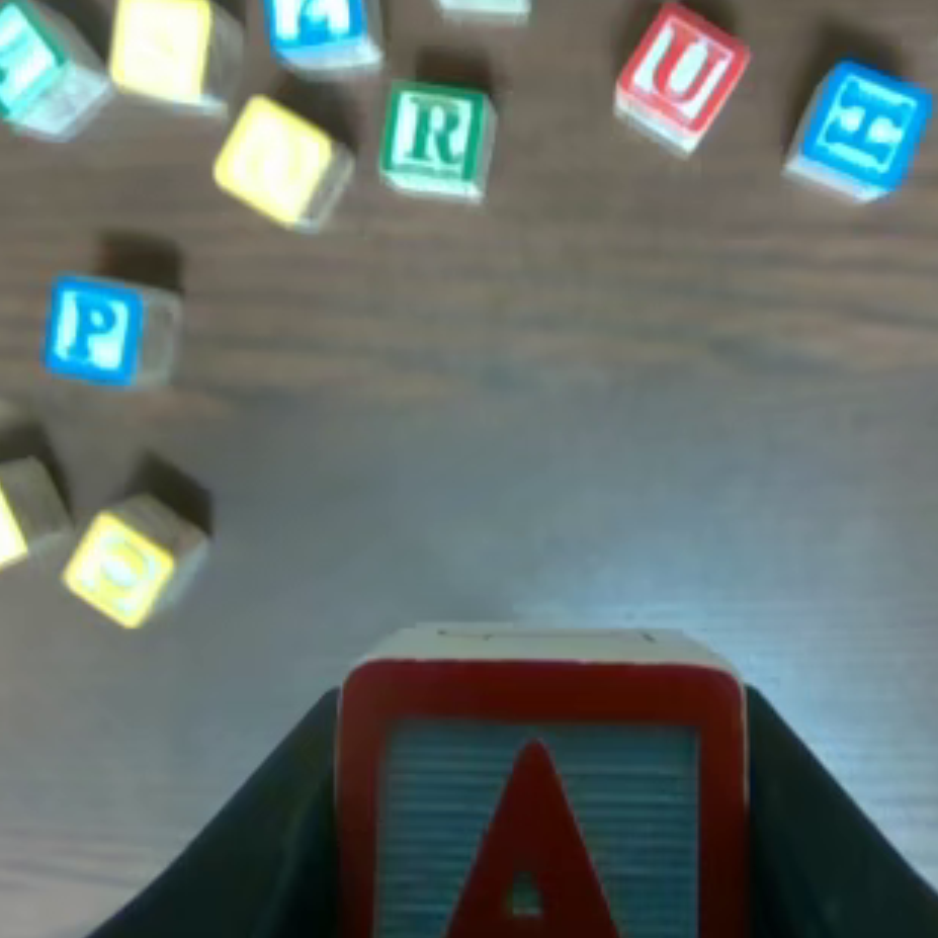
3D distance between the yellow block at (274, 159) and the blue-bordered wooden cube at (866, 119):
17.9 centimeters
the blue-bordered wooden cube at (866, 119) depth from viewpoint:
28.9 centimeters
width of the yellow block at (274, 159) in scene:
3.2 centimeters
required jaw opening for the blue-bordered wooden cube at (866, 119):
3.4 centimeters
